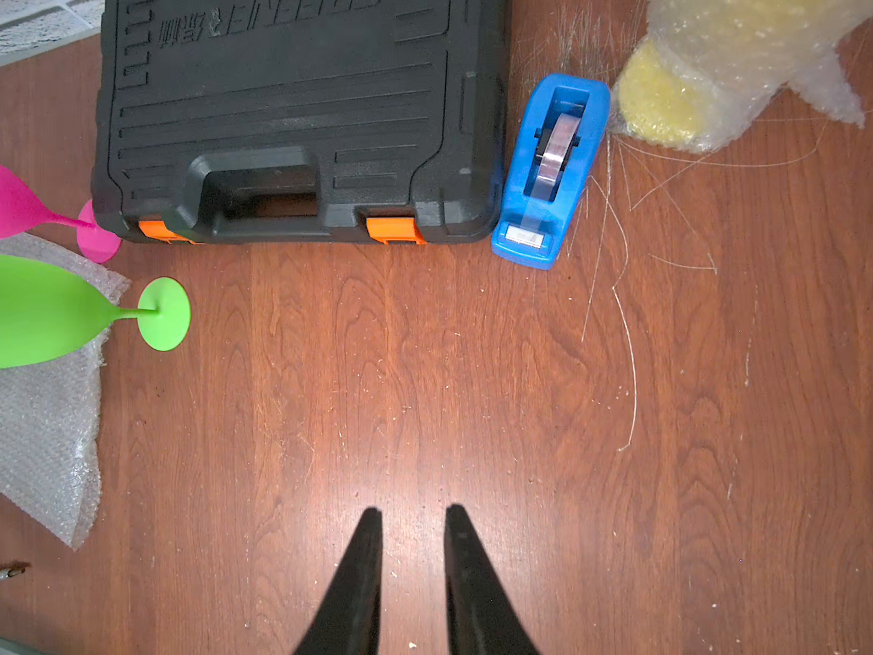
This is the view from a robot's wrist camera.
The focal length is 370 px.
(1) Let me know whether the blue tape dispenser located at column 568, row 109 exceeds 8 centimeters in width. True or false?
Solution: false
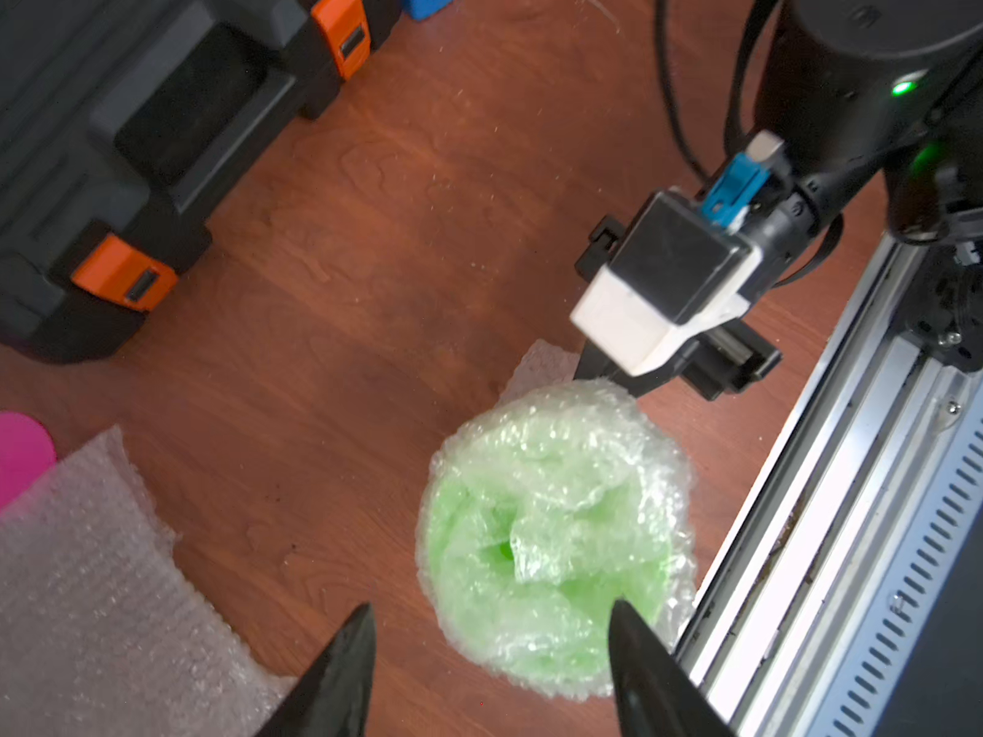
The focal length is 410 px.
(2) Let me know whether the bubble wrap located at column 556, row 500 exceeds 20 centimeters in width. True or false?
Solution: false
